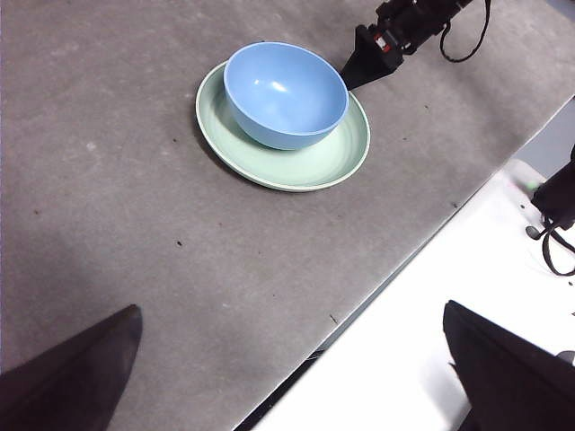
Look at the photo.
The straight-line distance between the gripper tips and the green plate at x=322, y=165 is 35.3 cm.
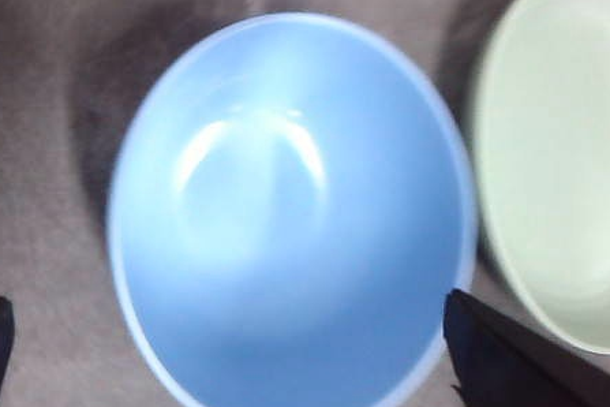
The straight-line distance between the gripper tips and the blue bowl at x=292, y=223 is 13.8 cm.
